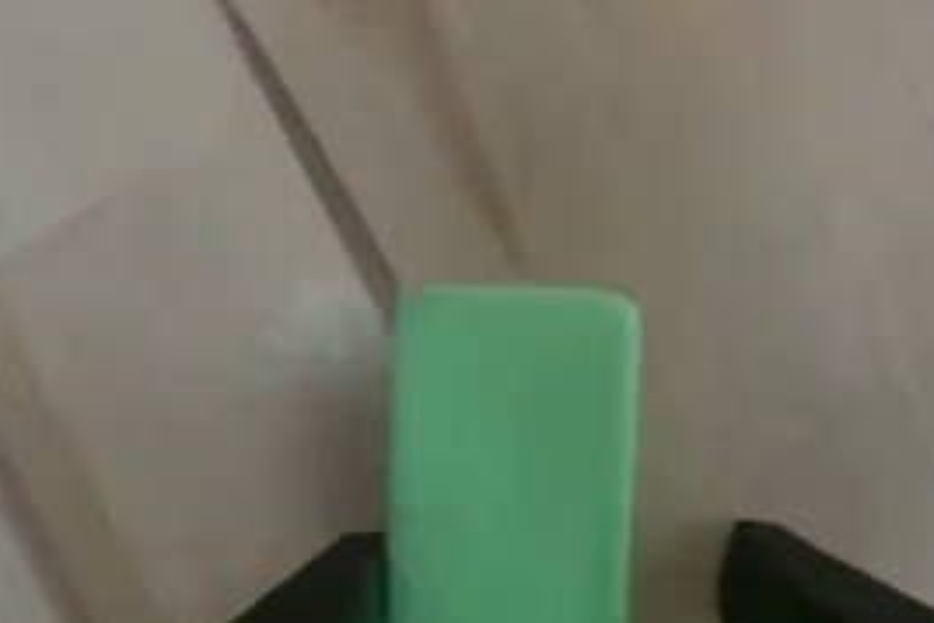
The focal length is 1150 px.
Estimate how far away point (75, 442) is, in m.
0.108
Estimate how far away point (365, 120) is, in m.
0.103
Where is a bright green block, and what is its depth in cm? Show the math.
Location: (515, 355)
Opposite edges: (392, 577), (626, 583)
Apparent size = √((626 - 392)² + (583 - 577)²) = 234 px
Real size ≈ 1.9 cm
Depth = focal length × real size / apparent size = 1150 × 1.9 / 234 = 9.3 cm
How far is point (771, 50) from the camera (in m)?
0.100
